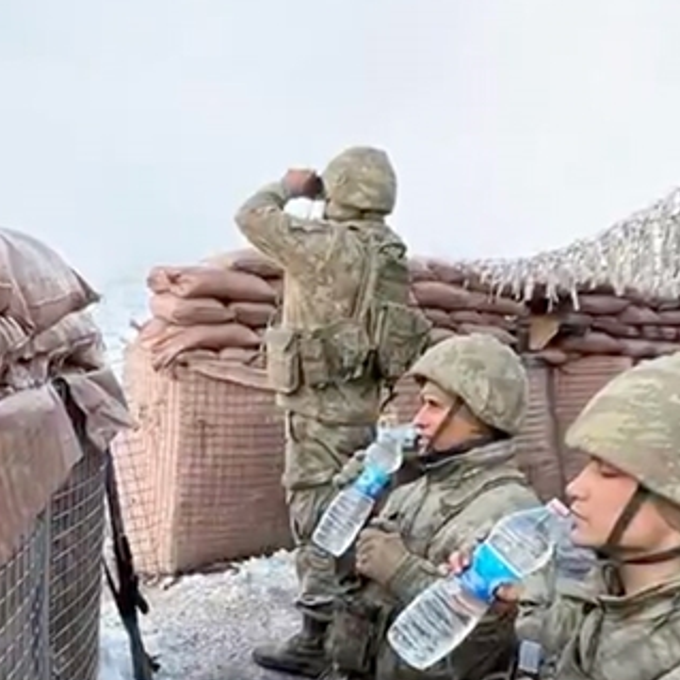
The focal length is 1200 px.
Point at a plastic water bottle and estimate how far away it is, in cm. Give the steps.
Position in the image: (478, 585)
Edges: (399, 655), (565, 508)
Apparent span = sqrt((565 - 399)^2 + (655 - 508)^2) = 222 px
Actual span: about 32.8 cm
Distance = focal length * actual span / apparent span = 1200 * 32.8 / 222 = 177.3 cm
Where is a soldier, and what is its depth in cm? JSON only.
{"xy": [401, 557], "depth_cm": 238.2}
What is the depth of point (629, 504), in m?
1.504
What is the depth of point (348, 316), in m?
3.444
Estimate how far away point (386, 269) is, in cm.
344.1
